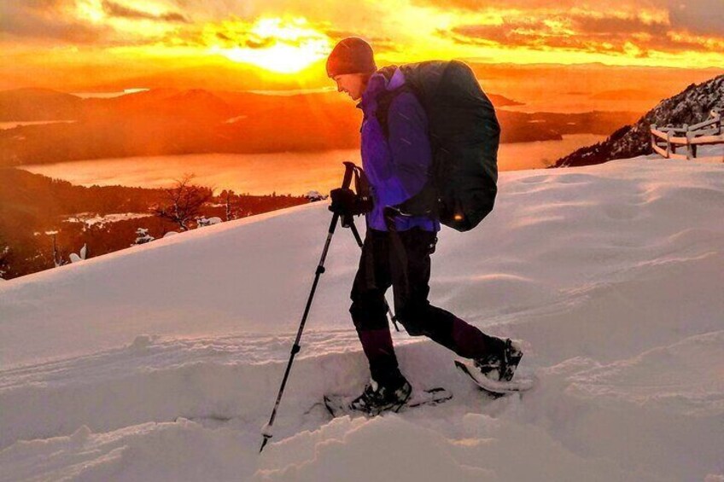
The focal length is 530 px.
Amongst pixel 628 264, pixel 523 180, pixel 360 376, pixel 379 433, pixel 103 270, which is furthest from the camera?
pixel 523 180

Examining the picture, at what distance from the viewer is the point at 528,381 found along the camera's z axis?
318cm

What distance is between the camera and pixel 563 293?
14.8 ft

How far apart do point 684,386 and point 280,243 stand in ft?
16.5

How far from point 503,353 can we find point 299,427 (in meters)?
1.32

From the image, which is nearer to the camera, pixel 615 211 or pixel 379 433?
pixel 379 433

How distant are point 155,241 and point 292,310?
13.1 feet

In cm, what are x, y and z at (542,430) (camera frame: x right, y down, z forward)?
(91, 95, 266)

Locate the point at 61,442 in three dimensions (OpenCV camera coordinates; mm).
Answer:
(-1638, 1100, 2889)

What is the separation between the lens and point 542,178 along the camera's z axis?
942cm

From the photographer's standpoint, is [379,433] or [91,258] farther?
[91,258]

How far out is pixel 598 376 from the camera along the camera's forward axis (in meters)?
3.18

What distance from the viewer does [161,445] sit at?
9.04 feet

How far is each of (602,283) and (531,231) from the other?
5.56 ft

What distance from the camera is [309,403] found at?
3.44m

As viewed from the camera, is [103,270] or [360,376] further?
[103,270]

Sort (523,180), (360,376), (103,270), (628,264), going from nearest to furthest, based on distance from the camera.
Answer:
1. (360,376)
2. (628,264)
3. (103,270)
4. (523,180)

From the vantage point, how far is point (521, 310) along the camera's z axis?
14.2 ft

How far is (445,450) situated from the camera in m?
2.45

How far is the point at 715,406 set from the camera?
2725mm

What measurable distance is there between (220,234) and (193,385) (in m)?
4.22

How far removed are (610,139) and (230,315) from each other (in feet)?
166

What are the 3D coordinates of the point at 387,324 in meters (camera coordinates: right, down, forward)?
(0.16, 0.53, 3.38)
